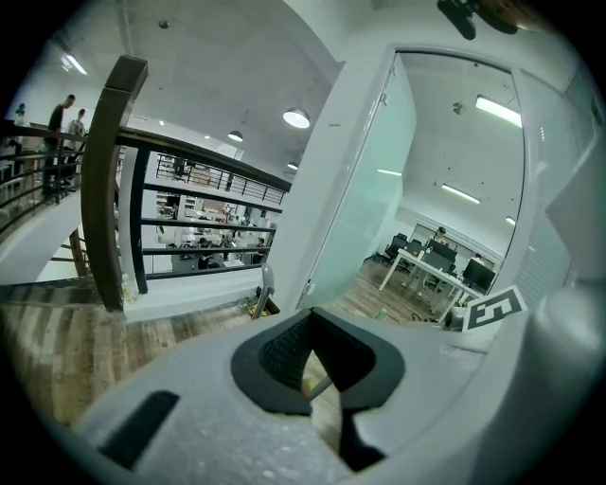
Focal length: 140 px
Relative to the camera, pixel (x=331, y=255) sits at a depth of 1.0 m.
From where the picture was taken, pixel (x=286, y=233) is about 1.0 m away.
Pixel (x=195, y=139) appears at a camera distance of 3.1 m.
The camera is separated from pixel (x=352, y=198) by 0.9 m.
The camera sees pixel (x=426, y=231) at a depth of 4.3 m.
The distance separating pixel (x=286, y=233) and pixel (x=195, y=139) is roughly 4.9 m.
